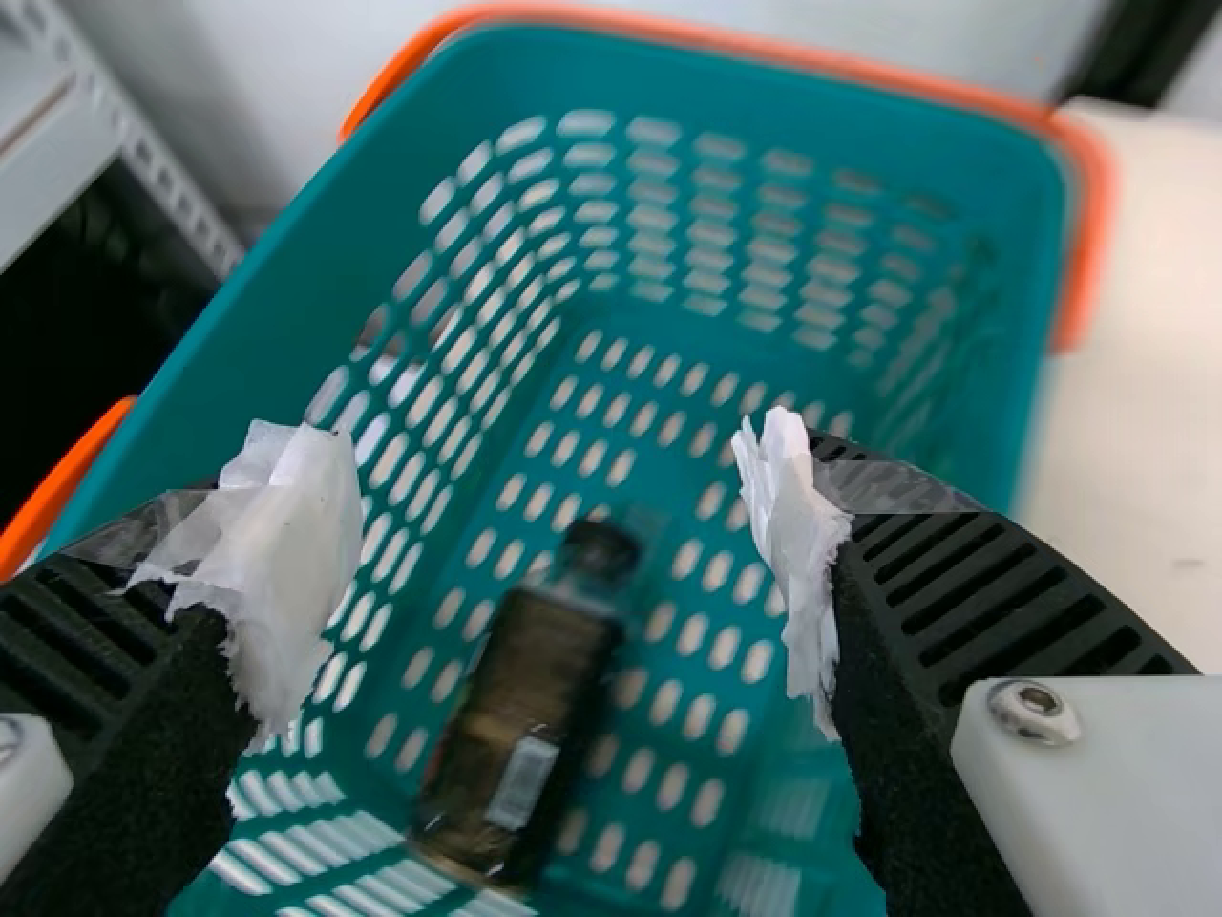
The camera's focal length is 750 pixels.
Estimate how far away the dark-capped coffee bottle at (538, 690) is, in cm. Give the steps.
Real size ≈ 16.8 cm
Edge pixels: (458, 878), (611, 522)
Size in pixels = √((611 - 458)² + (878 - 522)²) = 387 px
Depth = focal length × real size / size in pixels = 750 × 16.8 / 387 = 32.6 cm
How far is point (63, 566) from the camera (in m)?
0.093
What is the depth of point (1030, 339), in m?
0.236
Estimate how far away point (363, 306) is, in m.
0.309
